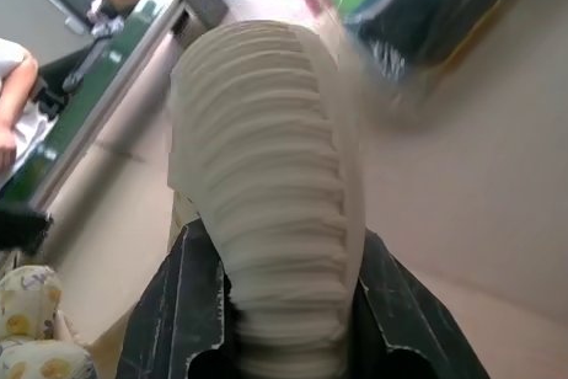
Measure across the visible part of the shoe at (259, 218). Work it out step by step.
Actual size ≈ 2.3 cm
Opposite edges: (203, 221), (363, 215)
Size in the image = √((363 - 203)² + (221 - 215)²) = 160 px
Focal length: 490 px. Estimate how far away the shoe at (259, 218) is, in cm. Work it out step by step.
Depth = focal length · actual size / size in the image = 490 · 2.3 / 160 = 7.0 cm
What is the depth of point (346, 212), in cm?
6.7
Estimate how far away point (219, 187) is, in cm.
7.1
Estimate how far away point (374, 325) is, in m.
0.062
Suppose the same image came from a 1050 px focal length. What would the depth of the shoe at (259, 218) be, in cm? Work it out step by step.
Depth = focal length · actual size / size in the image = 1050 · 2.3 / 160 = 15.1 cm
